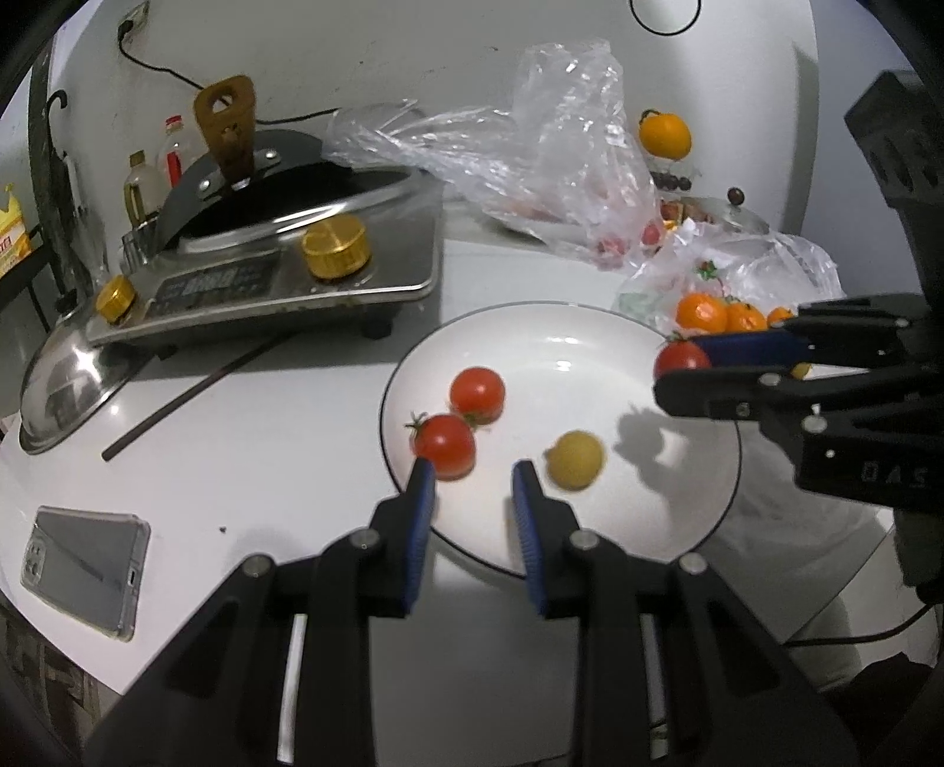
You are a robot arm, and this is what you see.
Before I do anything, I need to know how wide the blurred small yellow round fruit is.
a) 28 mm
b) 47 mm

a

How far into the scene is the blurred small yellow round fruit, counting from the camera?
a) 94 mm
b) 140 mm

b

